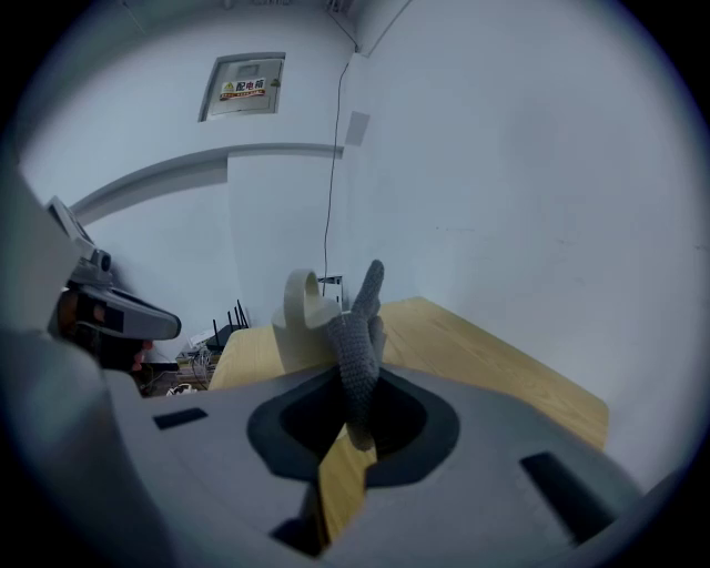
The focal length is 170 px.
[request] From where this photo was taken, how far away is the cloth at (358, 340)? Give it in cm. Round it.
[reply] 9 cm
[request] Need depth of pixel (359, 361) from the camera. Give it in cm. Round it.
[reply] 8 cm
[request] Tell me how far it is between the container at (296, 306) and the cloth at (358, 340). Give it in cm. Round it.
[reply] 5 cm
[request] The container at (296, 306) — depth? Give it in cm. Round it.
[reply] 11 cm
[request] Is pixel (430, 144) at a shallower depth than pixel (287, 348)? Yes or no?
[reply] no
